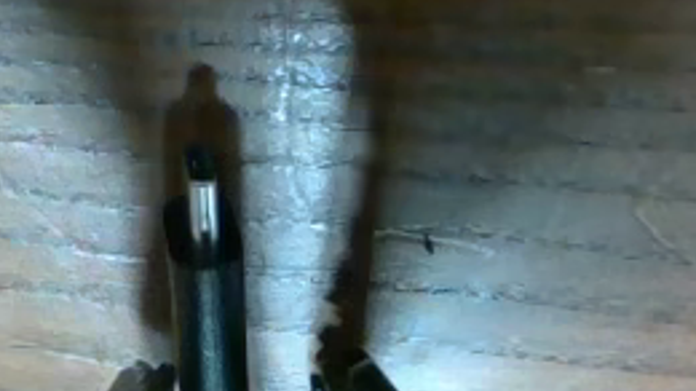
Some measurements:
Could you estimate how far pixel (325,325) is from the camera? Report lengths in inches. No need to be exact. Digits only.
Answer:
4
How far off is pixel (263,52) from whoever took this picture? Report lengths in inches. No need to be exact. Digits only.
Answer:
3
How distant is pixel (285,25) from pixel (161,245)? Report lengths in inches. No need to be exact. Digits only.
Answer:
1
